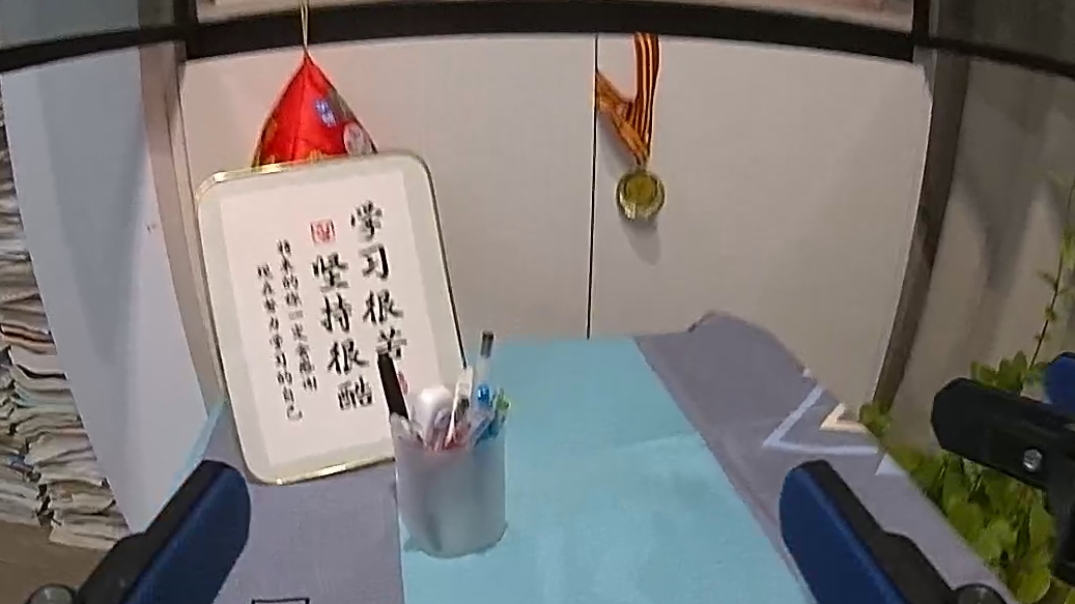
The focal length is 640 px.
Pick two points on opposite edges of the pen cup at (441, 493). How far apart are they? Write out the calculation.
Physical size ≈ 7.0 cm
Edge pixels: (396, 493), (504, 493)
Size in pixels = 504 − 396 = 108 px
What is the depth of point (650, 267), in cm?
85.8
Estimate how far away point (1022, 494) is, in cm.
54.5
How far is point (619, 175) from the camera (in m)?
0.801
